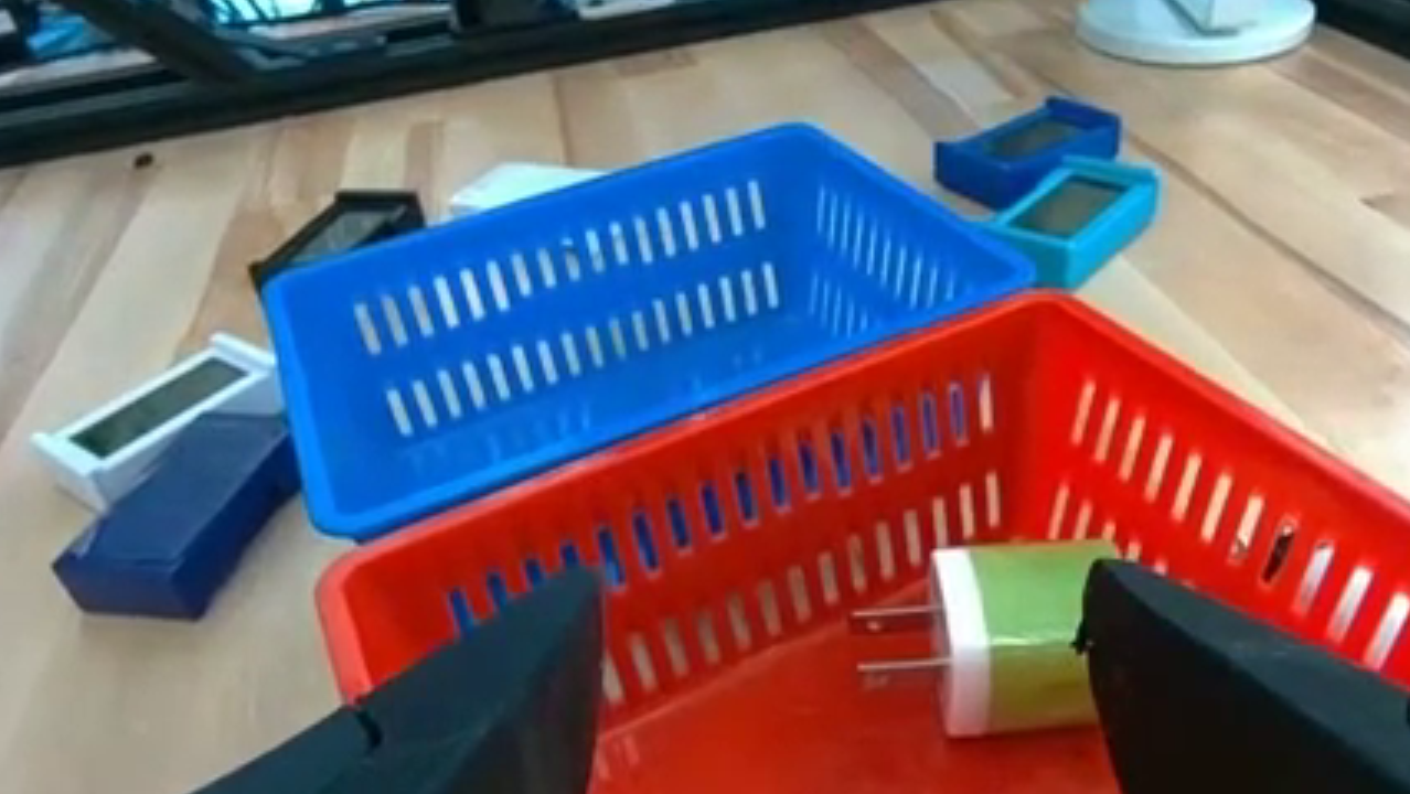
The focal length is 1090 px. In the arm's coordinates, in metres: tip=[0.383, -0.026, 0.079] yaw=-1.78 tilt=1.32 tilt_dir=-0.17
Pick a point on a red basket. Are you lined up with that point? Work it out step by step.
Red basket: pixel (1269, 560)
Spot straight below the gripper: below the picture
Error right in the picture ~ 0.070 m
Error up in the picture ~ 0.065 m
Picture right, in the arm's axes = (cos(yaw), sin(yaw)) = (cos(-1.78), sin(-1.78)) = (-0.208, -0.978)
Picture up, in the arm's axes = (-sin(yaw), cos(yaw)) = (0.978, -0.208)
Move = error right * picture right + error up * picture up = 0.070 * (-0.208, -0.978) + 0.065 * (0.978, -0.208) = (0.049, -0.082) m
Goal = tip + move = (0.383, -0.026) + (0.049, -0.082) = (0.432, -0.108) m
Length of the move = sqrt(0.049**2 + (-0.082)**2) = 0.096 m
Lined up (within 0.02 m)? 0.096 >= 0.02, so no
